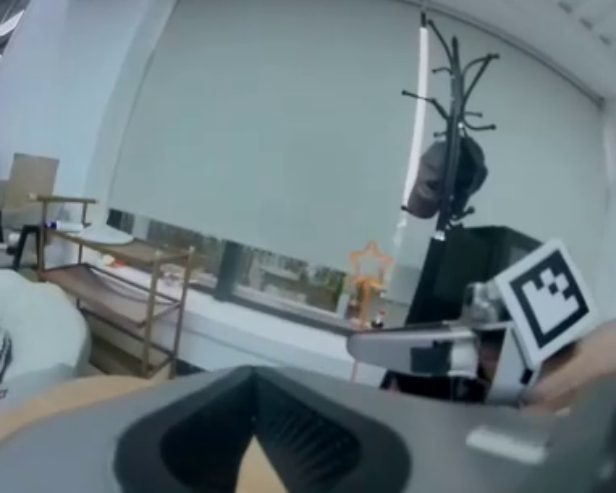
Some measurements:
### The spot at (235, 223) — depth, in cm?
Approximately 123 centimeters.

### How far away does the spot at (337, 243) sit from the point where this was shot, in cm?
125 centimeters, roughly.

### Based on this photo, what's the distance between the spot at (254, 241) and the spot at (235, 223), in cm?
roughly 14 centimeters

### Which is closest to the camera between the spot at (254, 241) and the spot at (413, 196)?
The spot at (413, 196), by the look of it.

